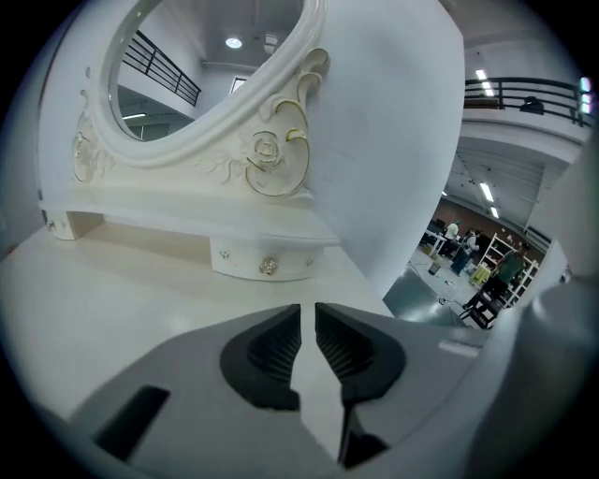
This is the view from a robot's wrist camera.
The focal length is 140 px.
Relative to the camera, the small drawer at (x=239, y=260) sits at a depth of 18.9 centimetres.
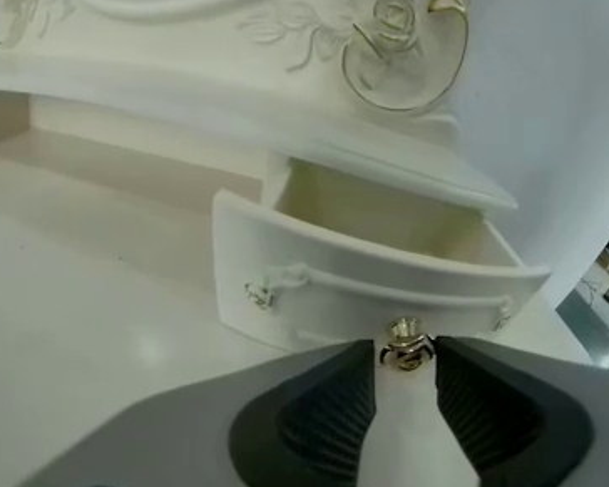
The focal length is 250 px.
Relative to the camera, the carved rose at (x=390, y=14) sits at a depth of 15.9 centimetres.
